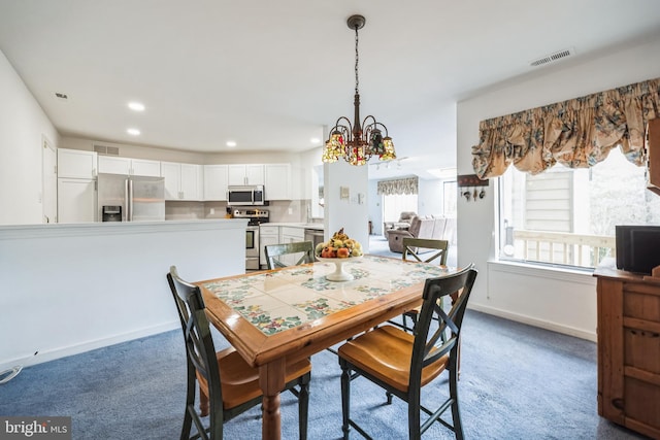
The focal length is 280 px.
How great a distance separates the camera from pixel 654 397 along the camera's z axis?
1382 mm

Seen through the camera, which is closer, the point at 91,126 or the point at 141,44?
the point at 141,44

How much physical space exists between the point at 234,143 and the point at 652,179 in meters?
5.30

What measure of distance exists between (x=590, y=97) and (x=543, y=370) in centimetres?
227

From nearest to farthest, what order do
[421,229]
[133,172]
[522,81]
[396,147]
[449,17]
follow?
[449,17] → [522,81] → [133,172] → [396,147] → [421,229]

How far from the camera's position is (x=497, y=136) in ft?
9.60

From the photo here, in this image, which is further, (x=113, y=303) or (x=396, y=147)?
(x=396, y=147)

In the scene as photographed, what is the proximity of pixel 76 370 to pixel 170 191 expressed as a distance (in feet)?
12.9

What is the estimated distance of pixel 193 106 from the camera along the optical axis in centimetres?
342

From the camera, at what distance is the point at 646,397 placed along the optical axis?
4.61 feet

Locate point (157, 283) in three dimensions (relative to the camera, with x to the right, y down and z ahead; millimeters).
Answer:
(-1688, 625, 2703)

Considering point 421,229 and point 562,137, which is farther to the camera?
point 421,229

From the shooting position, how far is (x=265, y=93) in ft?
10.0

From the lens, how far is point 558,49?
222 centimetres

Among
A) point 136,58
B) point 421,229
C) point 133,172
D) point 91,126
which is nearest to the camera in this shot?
point 136,58

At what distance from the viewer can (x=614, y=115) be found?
2221mm

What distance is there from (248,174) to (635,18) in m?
5.46

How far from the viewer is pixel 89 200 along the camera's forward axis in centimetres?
443

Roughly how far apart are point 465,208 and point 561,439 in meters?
2.26

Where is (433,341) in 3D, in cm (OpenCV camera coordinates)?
(45, 52, 119)

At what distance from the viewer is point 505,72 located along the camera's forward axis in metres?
2.60

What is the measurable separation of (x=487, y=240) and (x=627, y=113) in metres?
1.52

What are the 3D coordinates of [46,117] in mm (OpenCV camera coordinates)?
(-3728, -1345, 3643)
